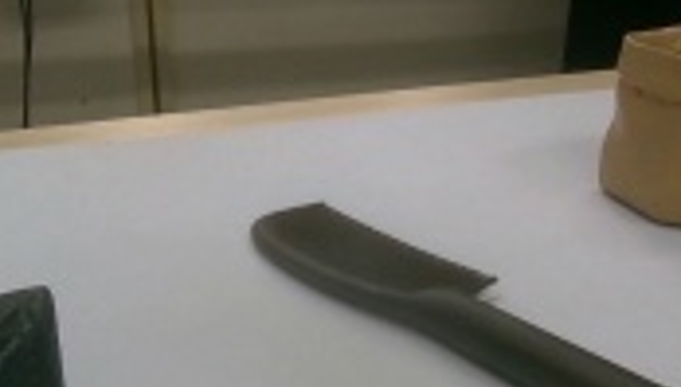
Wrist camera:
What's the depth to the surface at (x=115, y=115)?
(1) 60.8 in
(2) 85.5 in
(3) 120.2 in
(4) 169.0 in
(1)
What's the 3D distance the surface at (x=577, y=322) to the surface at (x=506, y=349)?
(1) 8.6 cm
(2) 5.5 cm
(2)
